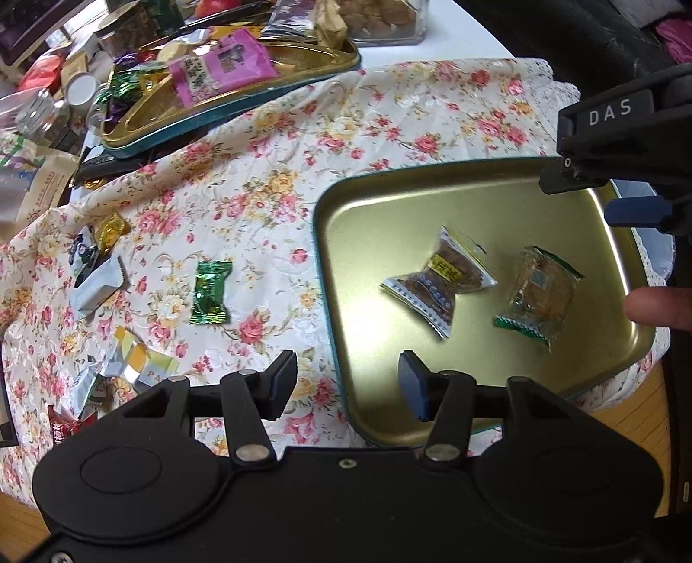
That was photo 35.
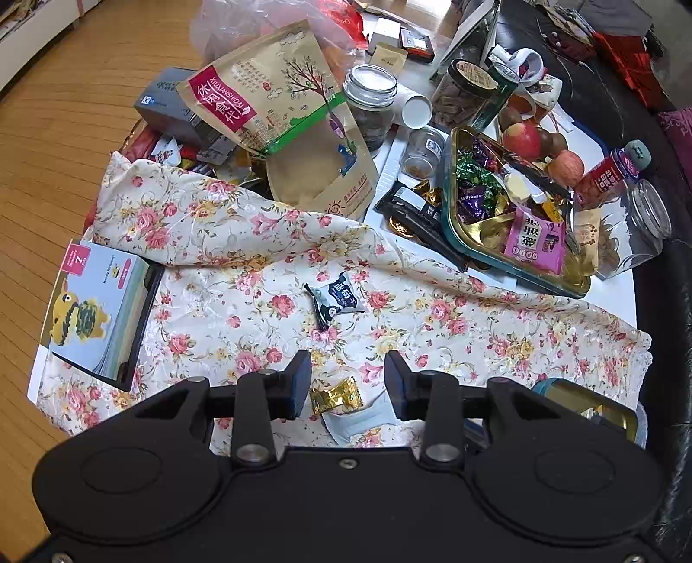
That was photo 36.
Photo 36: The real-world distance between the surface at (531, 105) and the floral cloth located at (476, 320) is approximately 19.1 in.
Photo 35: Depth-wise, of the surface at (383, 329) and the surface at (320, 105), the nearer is the surface at (383, 329).
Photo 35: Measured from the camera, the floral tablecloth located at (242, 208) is 11.0 in away.
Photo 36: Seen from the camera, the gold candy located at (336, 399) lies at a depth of 12.9 in.
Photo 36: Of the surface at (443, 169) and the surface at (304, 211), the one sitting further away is the surface at (443, 169).
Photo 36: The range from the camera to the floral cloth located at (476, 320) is 15.8 in.
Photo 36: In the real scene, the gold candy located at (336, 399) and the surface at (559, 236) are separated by 14.8 in, point to point.
